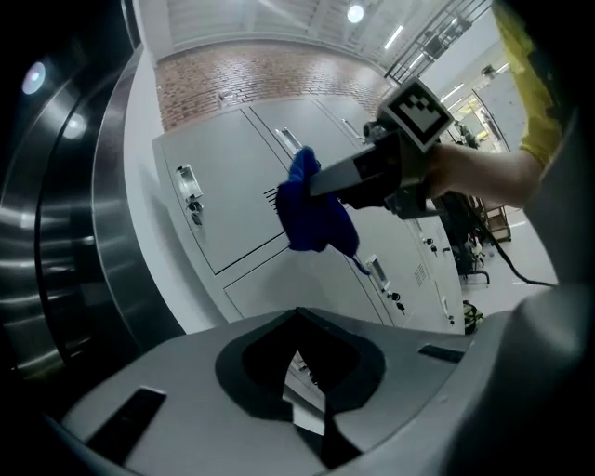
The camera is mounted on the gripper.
**Need the farther of the spot at (393,291) and the cloth at (312,216) from the camera.**
the spot at (393,291)

**At what distance from the camera does the spot at (401,231) appear? Roughly is fine.**
approx. 40 cm

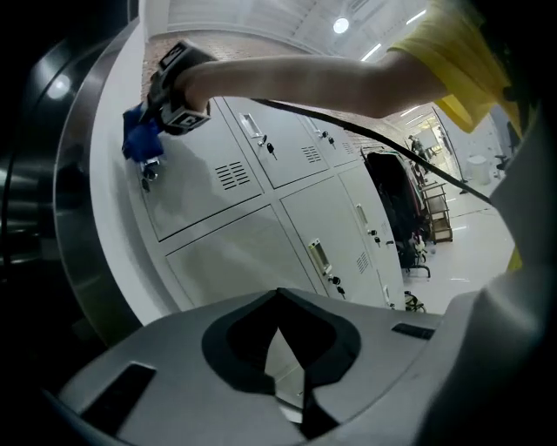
**Need the farther of the door at (204,179) and the spot at (370,194) from the camera.**
the spot at (370,194)

**At what distance from the camera does the spot at (393,264) appear? Roughly is fine.**
approx. 57 cm

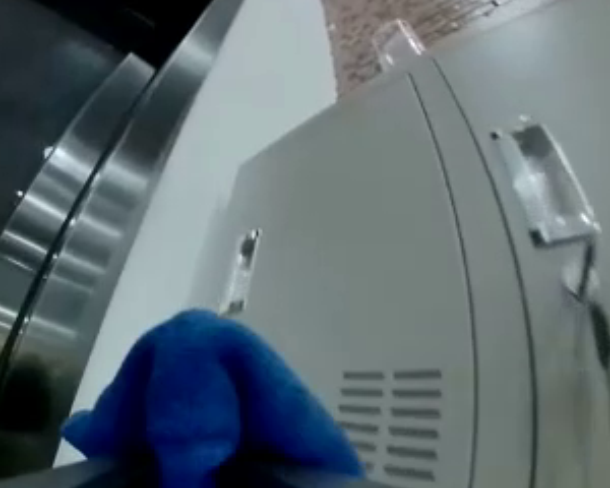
**Need the farther of the spot at (356,104) and the cloth at (200,434) from the camera.**
the spot at (356,104)

**At what distance from the camera does the spot at (125,430) appear? Roughly is fine.**
approx. 8 cm

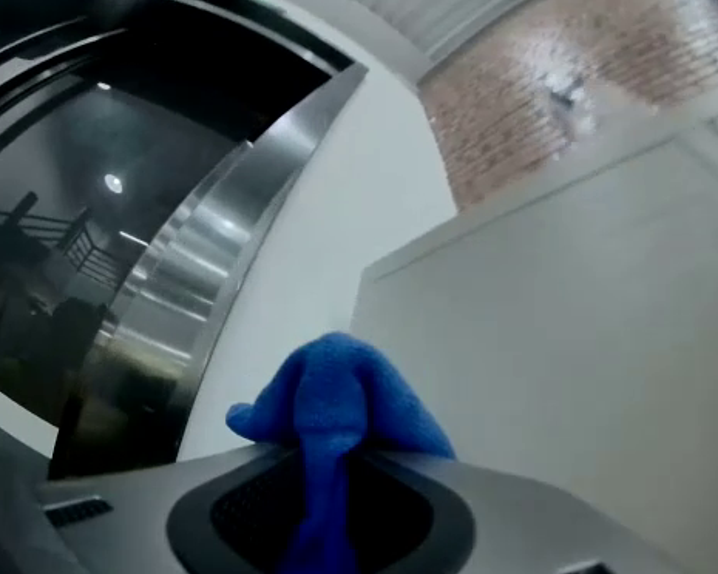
**Need the farther of the spot at (286,249) and the cloth at (332,397) from the camera.**
the spot at (286,249)

**At what distance from the camera does the spot at (152,351) appear? Roughly is fine.**
approx. 12 cm

